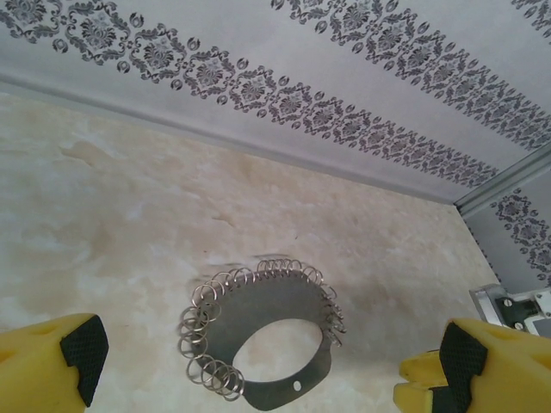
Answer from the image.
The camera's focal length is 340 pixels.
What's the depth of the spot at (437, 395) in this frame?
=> 24.4 cm
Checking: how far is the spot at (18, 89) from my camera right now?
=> 34.1 cm
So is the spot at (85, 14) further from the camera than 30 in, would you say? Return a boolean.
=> false
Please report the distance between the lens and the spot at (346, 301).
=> 41.0 cm
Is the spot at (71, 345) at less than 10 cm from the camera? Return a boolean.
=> true
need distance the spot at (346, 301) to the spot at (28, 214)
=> 33.8 cm
